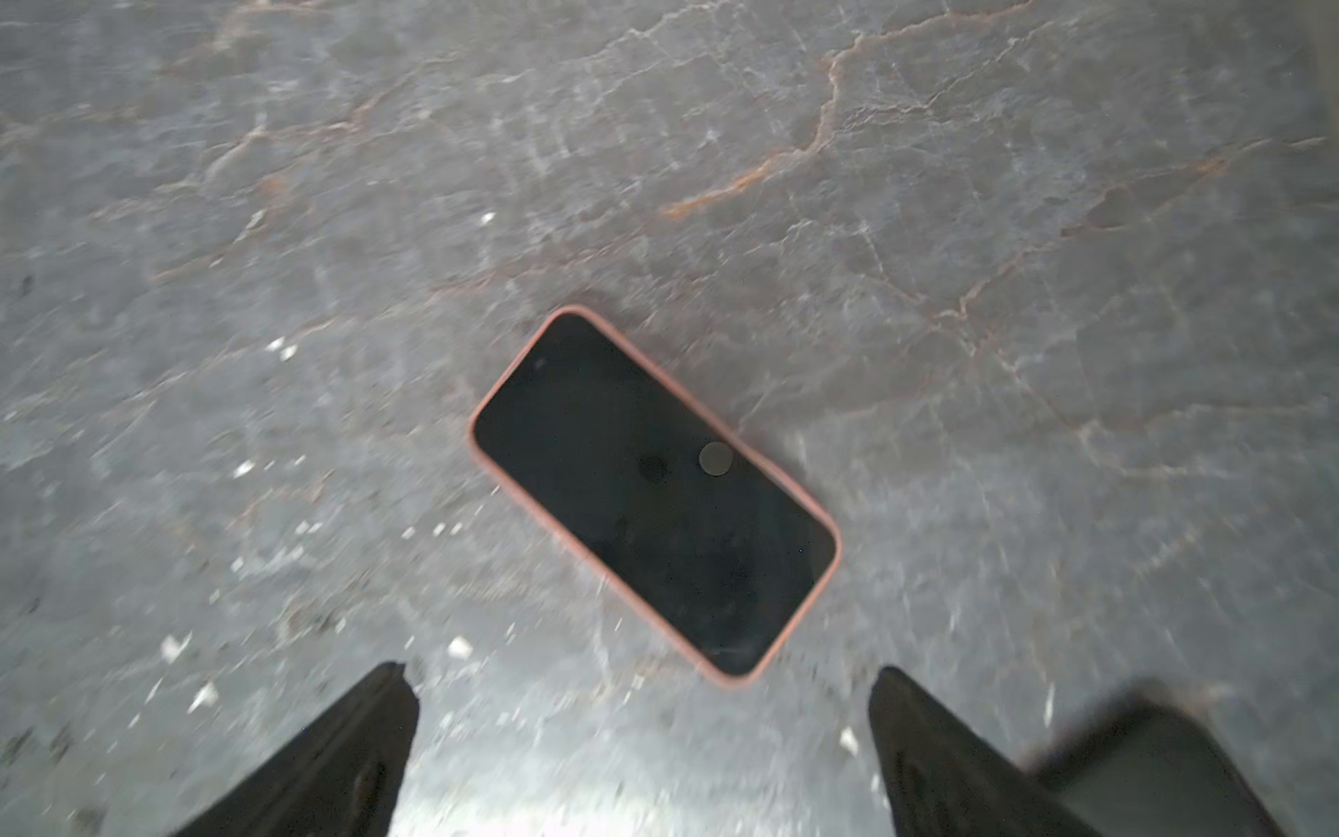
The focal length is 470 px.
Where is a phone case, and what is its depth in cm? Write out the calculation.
Position in the image: (732, 681)
Opposite edges: (593, 567), (719, 418)
Size in the image = √((719 - 593)² + (567 - 418)²) = 195 px
Physical size ≈ 7.5 cm
Depth = focal length · physical size / size in the image = 470 · 7.5 / 195 = 18.1 cm
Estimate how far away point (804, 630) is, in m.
0.189
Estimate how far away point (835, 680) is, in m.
0.186
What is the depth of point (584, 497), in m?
0.188
